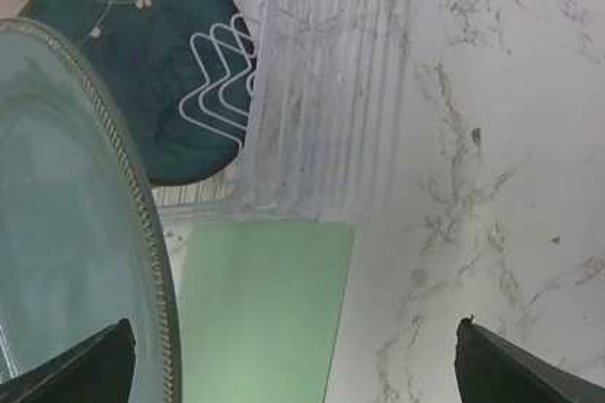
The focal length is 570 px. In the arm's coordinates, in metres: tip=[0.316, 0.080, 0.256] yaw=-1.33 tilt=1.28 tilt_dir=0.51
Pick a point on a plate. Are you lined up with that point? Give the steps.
Plate: pixel (146, 12)
Going straight down, the gripper lands at: (581, 389)
Error right in the picture ≈ -0.270 m
Error up in the picture ≈ 0.336 m
Picture right, in the arm's axes = (cos(yaw), sin(yaw)) = (cos(-1.33), sin(-1.33)) = (0.238, -0.971)
Picture up, in the arm's axes = (-sin(yaw), cos(yaw)) = (0.971, 0.238)
Move = error right × picture right + error up × picture up = -0.270 × (0.238, -0.971) + 0.336 × (0.971, 0.238) = (0.262, 0.342) m
Target = tip + move = (0.316, 0.080) + (0.262, 0.342) = (0.578, 0.422) m
Length of the move = √(0.262² + 0.342²) = 0.431 m
Lined up (within 0.02 m)? 0.431 ≥ 0.02, so no
